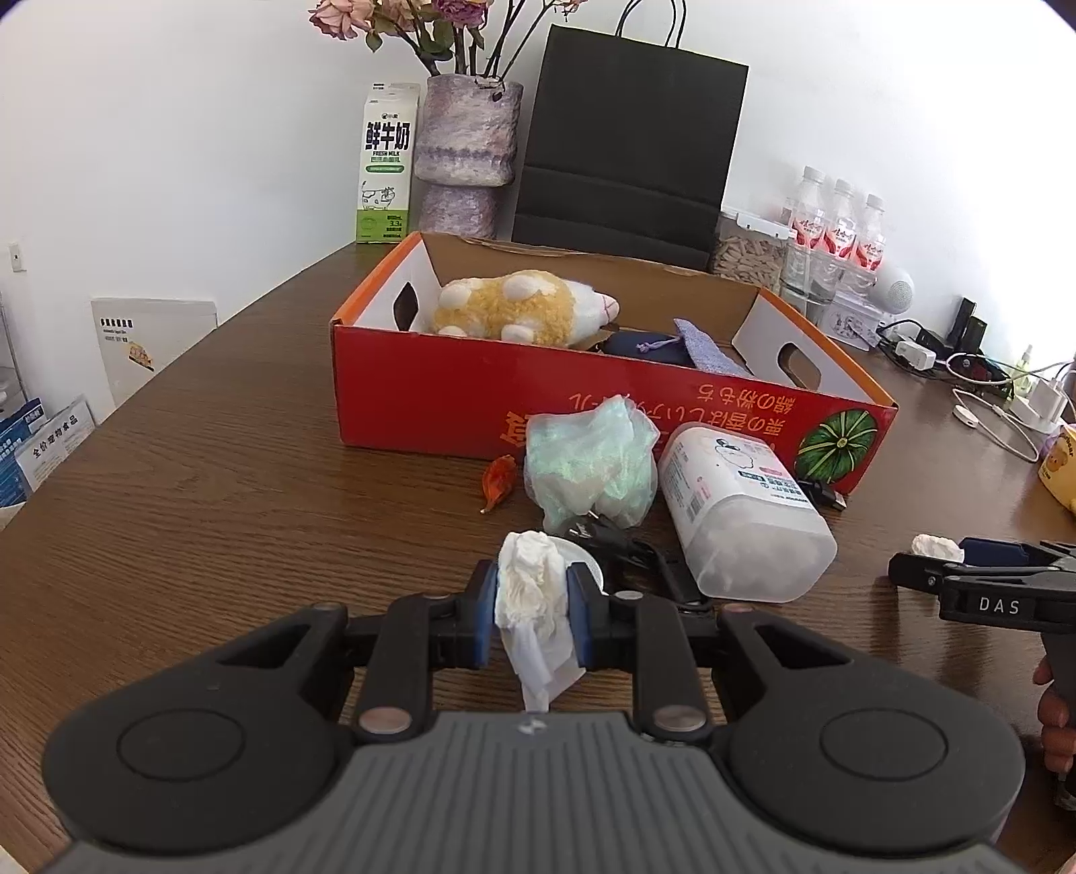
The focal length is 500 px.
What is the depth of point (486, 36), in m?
0.48
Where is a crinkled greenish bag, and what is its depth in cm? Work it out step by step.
Pixel: (589, 464)
Edge pixels: (524, 472), (654, 458)
Size in pixels = sqrt((654 - 524)^2 + (472 - 458)^2) = 131 px
Actual size: about 5.5 cm
Depth = focal length * actual size / size in pixels = 500 * 5.5 / 131 = 21.0 cm
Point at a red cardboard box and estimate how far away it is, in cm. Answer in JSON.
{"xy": [512, 397], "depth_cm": 23.9}
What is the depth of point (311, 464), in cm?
24.4
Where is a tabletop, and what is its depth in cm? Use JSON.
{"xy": [202, 511], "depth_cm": 20.3}
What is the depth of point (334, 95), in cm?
58.1
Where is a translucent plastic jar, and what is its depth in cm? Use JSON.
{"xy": [740, 511], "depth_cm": 18.7}
